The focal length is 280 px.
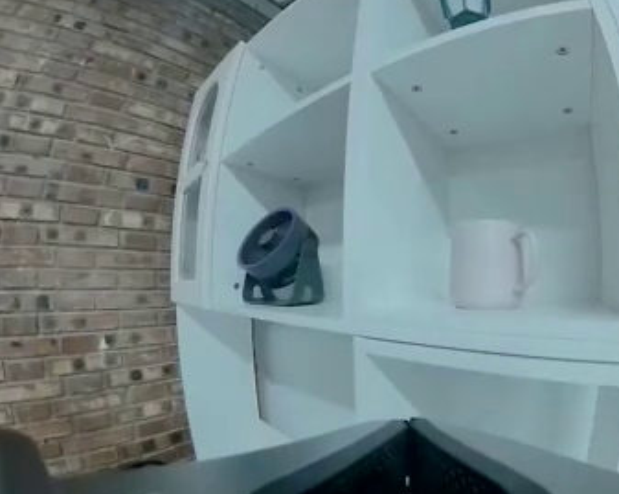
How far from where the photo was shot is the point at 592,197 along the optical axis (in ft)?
0.894

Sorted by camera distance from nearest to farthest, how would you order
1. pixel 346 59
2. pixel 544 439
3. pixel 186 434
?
pixel 544 439, pixel 346 59, pixel 186 434

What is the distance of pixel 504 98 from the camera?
0.303m

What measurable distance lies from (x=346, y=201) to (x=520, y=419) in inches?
18.74

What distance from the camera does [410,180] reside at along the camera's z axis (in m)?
0.379

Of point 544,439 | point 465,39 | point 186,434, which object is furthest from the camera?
point 186,434

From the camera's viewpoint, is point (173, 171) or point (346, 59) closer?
point (346, 59)

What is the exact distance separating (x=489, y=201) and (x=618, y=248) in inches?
9.87

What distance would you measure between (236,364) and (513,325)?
90.9 centimetres

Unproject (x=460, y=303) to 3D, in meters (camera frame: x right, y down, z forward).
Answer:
(0.151, 0.057, 0.250)

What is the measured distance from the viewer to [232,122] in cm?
67.7

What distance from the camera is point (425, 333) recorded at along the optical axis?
228 mm

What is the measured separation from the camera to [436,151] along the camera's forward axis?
43.7 centimetres

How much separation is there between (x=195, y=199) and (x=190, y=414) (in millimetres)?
623

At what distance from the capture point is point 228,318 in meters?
0.920

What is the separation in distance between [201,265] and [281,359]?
0.410 meters

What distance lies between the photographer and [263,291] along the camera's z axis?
0.583 meters

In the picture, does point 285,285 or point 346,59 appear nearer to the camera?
point 285,285

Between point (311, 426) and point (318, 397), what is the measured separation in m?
0.111

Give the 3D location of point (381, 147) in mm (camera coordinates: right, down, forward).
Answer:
(84, -127, 340)

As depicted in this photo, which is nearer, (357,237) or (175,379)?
(357,237)

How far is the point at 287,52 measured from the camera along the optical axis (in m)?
0.691

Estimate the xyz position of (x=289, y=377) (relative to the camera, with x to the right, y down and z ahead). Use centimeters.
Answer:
(-7.9, 39.5, 82.9)
